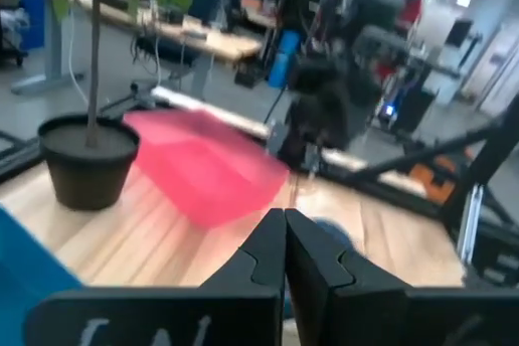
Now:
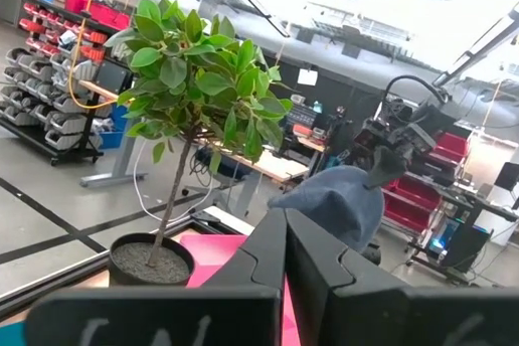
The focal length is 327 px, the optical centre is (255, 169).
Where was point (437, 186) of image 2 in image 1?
[390, 52]
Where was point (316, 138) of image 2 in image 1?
[267, 11]
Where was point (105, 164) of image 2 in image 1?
[34, 66]
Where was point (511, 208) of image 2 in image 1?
[457, 66]
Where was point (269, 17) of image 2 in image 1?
out of view
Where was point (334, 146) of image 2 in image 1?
[287, 20]
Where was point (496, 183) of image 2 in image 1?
[446, 43]
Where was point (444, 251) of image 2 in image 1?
[394, 117]
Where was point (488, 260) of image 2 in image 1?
[432, 119]
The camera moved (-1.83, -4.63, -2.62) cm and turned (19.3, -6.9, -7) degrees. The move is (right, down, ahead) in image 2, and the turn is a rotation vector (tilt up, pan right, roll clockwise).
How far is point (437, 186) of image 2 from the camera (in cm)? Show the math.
Same point in image 1: (390, 52)
Lens distortion: small
With the camera's turn undone = (390, 52) rotated by (-19.3, 6.9, 7) degrees = (437, 183)
Parallax in y = 183 - 186 = -3 px, too small to triangulate
Estimated depth ≈ 403.7 cm
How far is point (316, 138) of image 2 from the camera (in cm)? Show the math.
Same point in image 1: (267, 11)
Lens distortion: small
With the camera's turn undone = (267, 11) rotated by (-19.3, 6.9, 7) degrees = (315, 135)
Parallax in y = 135 - 138 = -3 px, too small to triangulate
Estimated depth ≈ 496.7 cm
